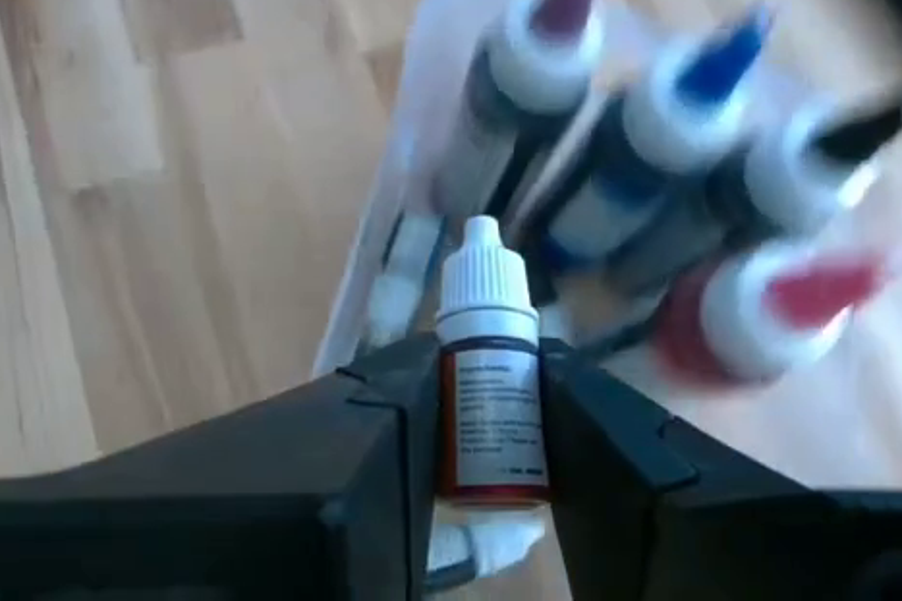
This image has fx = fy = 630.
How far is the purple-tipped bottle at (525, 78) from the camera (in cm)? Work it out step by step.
True size ≈ 3.1 cm
Edges: (475, 53), (581, 106)
Size in the image = √((581 − 475)² + (106 − 53)²) = 119 px
Distance from the camera = focal length × true size / size in the image = 630 × 3.1 / 119 = 16.4 cm
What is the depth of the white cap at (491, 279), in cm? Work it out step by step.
True size ≈ 1.4 cm
Edges: (443, 279), (526, 279)
Size in the image = 526 − 443 = 83 px
Distance from the camera = focal length × true size / size in the image = 630 × 1.4 / 83 = 10.6 cm
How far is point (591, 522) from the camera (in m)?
0.075
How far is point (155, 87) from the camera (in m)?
0.239
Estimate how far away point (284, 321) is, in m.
0.218
